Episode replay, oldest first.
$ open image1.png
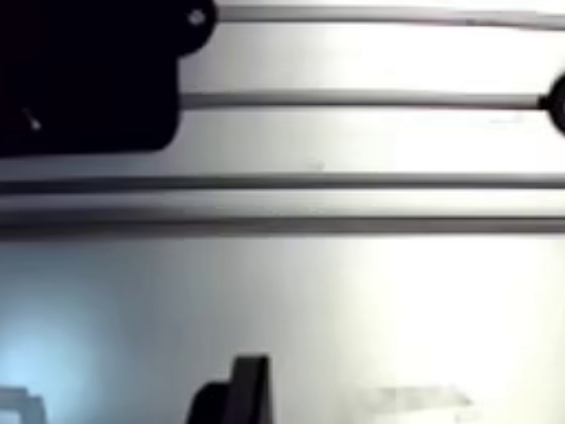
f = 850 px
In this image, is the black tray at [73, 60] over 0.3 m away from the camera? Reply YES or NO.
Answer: YES
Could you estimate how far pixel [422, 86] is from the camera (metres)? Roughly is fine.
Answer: 0.49 m
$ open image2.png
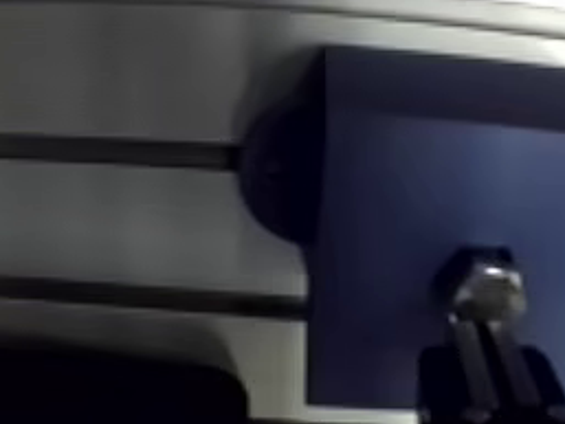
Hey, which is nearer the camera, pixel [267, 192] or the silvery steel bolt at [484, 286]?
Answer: The silvery steel bolt at [484, 286]
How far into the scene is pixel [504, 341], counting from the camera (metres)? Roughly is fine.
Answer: 0.16 m
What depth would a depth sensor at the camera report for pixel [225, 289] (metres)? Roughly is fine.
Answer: 0.27 m
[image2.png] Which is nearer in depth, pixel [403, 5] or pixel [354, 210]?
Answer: Pixel [354, 210]
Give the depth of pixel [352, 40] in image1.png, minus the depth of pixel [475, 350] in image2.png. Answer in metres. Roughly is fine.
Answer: 0.32 m
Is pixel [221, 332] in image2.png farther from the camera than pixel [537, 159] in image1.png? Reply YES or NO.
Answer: NO
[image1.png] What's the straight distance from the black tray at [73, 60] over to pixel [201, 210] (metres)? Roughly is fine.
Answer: 0.12 m
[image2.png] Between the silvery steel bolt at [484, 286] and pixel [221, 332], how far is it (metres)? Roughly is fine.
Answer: 0.12 m
